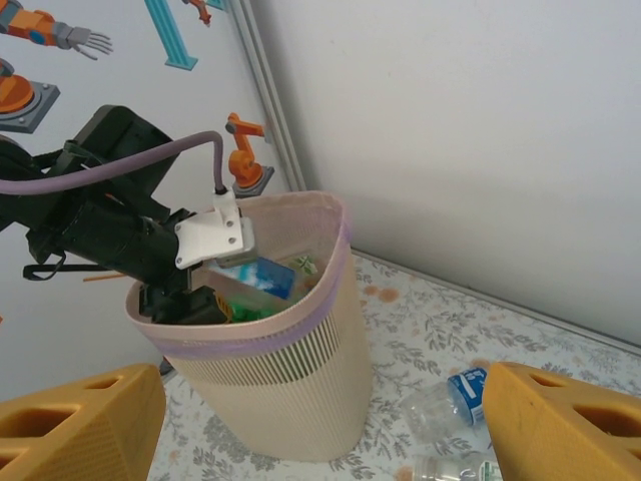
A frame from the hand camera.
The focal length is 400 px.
Has the blue-labelled bottle at x=256, y=276 got more than 77 centimeters of space between it and the camera? Answer yes or no. No.
Camera-wise, the surface at x=531, y=323 or the surface at x=220, y=72, which is closer? Answer in a sentence. In the comparison between the surface at x=531, y=323 and the surface at x=220, y=72, the closer to the camera is the surface at x=531, y=323.
I'm wondering how far the surface at x=244, y=395 is from the blue-labelled bottle at x=256, y=276. Answer in a sentence. A straight line from the blue-labelled bottle at x=256, y=276 to the surface at x=244, y=395 would be 13.5 centimeters long.
As seen in the photo, which lies farther from the camera: the surface at x=602, y=58 or the surface at x=251, y=252? Answer in a sentence. Of the surface at x=602, y=58 and the surface at x=251, y=252, the one farther from the camera is the surface at x=602, y=58.
distance from camera to the surface at x=244, y=395? Answer in a sentence. The estimated depth of the surface at x=244, y=395 from the camera is 43.8 centimeters.
Work out how far the surface at x=598, y=248 is from the camera's viewpoint. Answer in a sentence. Seen from the camera, the surface at x=598, y=248 lies at a depth of 56.1 centimeters.
distance camera the surface at x=194, y=64
Answer in a sentence. The surface at x=194, y=64 lies at roughly 70.0 centimeters from the camera.
